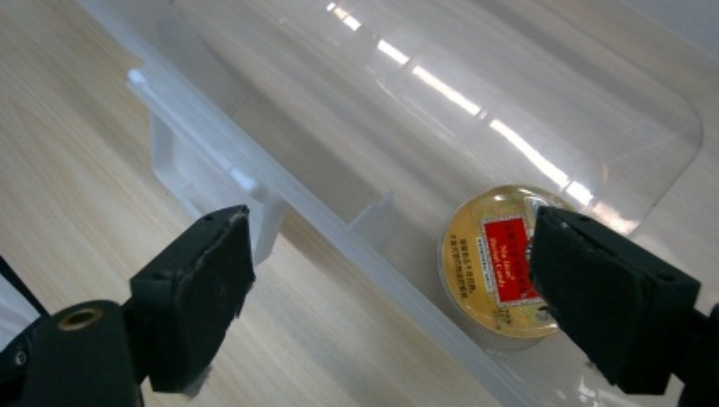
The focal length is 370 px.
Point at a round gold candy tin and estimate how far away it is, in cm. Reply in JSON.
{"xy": [490, 229], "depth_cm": 16.8}
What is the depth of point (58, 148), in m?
0.234
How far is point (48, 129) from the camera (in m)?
0.238
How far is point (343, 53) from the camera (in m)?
0.227
